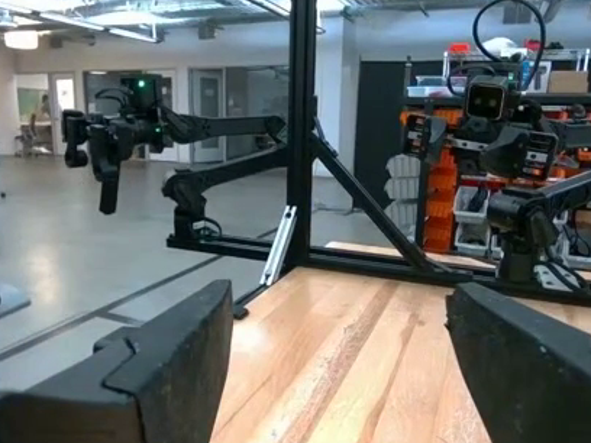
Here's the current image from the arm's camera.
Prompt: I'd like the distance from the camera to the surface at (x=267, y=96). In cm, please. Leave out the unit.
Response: 489

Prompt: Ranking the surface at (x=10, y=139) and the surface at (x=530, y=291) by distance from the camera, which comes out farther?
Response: surface at (x=10, y=139)

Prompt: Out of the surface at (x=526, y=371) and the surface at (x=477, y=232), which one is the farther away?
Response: surface at (x=477, y=232)

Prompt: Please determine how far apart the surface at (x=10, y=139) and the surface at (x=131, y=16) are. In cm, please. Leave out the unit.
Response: 178

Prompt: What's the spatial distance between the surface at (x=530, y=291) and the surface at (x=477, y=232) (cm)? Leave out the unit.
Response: 208

